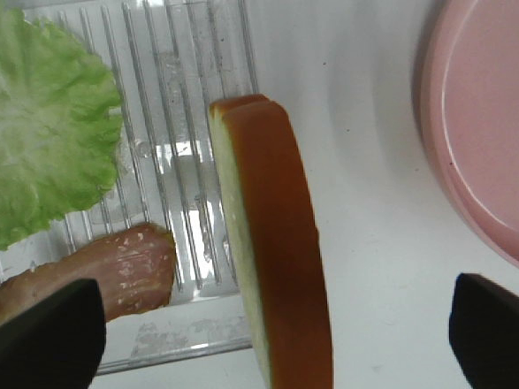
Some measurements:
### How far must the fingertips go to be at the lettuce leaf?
16.7 centimeters.

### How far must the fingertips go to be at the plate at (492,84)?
19.8 centimeters.

